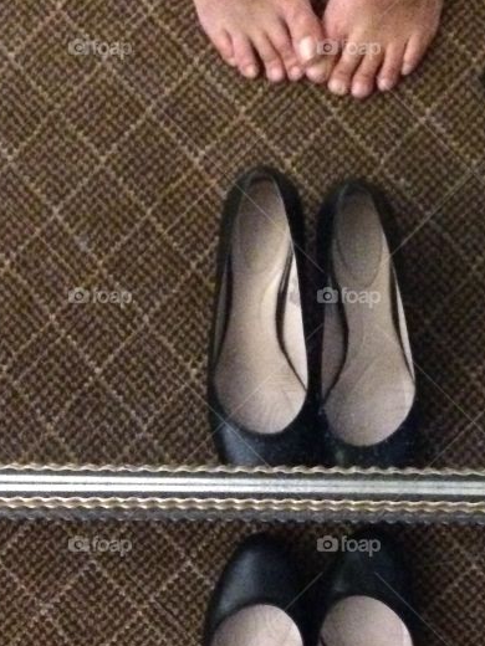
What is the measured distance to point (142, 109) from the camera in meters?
1.19

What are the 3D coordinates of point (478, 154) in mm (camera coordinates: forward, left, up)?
(1158, -230, 163)

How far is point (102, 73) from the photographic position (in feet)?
3.96

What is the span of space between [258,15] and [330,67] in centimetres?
8

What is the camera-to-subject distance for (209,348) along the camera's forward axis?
111 centimetres

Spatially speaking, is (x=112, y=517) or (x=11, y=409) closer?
(x=112, y=517)

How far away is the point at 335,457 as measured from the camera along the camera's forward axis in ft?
3.48

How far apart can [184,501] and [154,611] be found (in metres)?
0.37

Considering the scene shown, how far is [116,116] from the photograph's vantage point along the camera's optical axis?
119 centimetres

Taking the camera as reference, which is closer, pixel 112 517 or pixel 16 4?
pixel 112 517

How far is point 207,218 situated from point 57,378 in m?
0.21

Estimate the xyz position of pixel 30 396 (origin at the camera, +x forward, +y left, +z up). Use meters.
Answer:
(1.15, 0.20, -0.07)

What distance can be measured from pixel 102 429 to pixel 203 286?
0.17m

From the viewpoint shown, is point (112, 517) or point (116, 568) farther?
point (116, 568)

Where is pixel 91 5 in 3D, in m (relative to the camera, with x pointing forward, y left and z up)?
(1.22, 0.15, 0.31)

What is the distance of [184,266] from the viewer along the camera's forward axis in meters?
1.16

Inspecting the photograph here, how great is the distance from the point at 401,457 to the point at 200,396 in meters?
0.21

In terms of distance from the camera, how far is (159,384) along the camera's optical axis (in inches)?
45.0

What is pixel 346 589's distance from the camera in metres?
1.05

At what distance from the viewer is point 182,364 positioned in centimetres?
114

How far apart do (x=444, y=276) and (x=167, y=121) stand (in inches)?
12.3
